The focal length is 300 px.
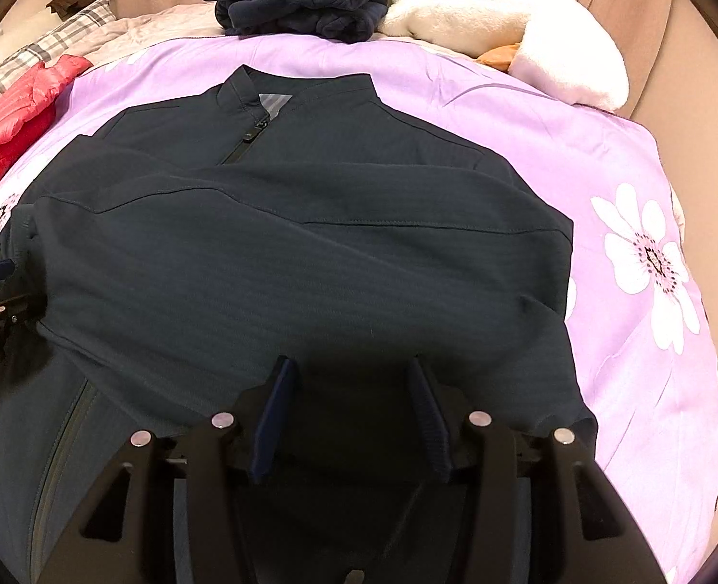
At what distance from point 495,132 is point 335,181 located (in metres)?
0.26

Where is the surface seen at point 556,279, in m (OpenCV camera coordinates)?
(0.111, -0.007, 0.139)

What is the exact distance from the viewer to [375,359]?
0.12 meters

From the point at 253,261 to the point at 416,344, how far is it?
85 millimetres

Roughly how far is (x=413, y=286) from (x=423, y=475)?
86 mm

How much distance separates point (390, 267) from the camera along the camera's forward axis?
0.14 m

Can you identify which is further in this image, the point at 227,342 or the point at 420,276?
the point at 420,276

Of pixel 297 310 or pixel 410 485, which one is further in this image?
pixel 297 310

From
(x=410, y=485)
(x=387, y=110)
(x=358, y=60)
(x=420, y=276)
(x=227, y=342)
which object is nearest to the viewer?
(x=410, y=485)

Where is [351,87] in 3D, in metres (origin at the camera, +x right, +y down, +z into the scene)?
(-0.008, -0.223, 0.268)

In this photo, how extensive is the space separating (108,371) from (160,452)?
0.09 metres

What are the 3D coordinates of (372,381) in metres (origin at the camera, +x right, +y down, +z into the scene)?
(0.006, 0.038, 0.123)

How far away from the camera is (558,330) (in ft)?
0.41

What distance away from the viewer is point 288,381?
106mm

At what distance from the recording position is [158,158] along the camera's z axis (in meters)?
0.20

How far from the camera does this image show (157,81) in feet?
1.00

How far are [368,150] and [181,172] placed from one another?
14.9 centimetres

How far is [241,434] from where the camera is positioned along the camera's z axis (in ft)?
0.23

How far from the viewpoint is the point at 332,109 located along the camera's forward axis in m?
0.26

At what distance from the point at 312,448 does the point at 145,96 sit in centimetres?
53.3

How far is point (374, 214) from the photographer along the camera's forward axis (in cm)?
16.0

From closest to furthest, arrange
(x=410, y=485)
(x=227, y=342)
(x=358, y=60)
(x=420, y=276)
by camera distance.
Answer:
1. (x=410, y=485)
2. (x=227, y=342)
3. (x=420, y=276)
4. (x=358, y=60)
